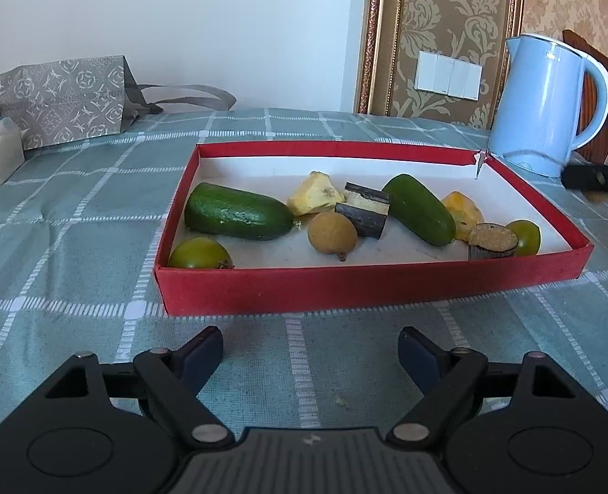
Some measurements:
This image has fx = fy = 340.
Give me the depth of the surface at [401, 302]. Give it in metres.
The camera is 0.192 metres from the surface at [401, 302].
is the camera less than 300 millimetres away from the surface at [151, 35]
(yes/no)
no
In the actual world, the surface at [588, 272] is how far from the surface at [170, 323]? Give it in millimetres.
Somewhere around 339 millimetres.
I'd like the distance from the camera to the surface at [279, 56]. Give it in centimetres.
I'd say 66.9 centimetres.
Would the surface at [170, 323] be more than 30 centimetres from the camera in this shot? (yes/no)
no
